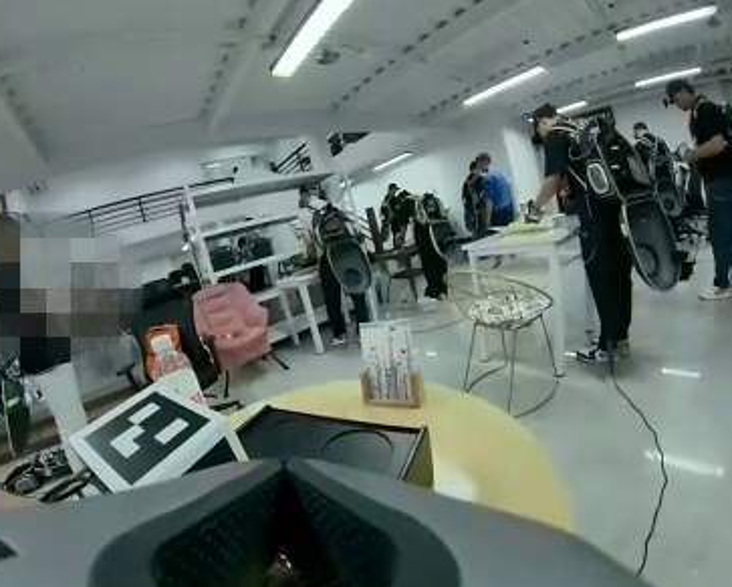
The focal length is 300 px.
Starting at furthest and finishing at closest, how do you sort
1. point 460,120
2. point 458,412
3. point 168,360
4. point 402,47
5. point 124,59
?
1. point 460,120
2. point 402,47
3. point 124,59
4. point 458,412
5. point 168,360

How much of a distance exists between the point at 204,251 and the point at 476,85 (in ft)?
15.16

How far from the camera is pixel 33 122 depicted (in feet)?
4.88

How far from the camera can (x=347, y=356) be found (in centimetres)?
265.9

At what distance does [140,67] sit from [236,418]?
2.89 m

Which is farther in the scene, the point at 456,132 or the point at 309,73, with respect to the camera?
the point at 456,132

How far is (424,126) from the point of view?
4.98 metres

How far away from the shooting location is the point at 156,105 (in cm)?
235.3

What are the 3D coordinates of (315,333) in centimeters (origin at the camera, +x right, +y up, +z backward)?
(-46.4, -37.7, -280.2)

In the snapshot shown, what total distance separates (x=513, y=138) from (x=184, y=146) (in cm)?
521.2

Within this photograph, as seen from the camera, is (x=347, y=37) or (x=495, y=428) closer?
(x=495, y=428)

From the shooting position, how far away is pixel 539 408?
4.828 feet

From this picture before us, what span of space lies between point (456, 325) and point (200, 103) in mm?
3506

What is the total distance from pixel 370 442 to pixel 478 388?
1641mm

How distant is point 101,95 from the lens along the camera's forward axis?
69.96 inches

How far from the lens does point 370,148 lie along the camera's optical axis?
5.16 meters

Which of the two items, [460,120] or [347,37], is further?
[460,120]

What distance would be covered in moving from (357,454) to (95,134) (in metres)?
3.87

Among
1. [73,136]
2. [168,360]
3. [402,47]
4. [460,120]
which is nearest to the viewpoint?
[168,360]

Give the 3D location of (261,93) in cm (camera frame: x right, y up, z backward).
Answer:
(-107.3, 228.5, -297.3)

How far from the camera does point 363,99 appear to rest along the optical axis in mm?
3696

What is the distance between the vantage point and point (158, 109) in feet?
7.99

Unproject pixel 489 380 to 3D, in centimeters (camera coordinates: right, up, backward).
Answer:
(76.8, -51.8, -183.8)
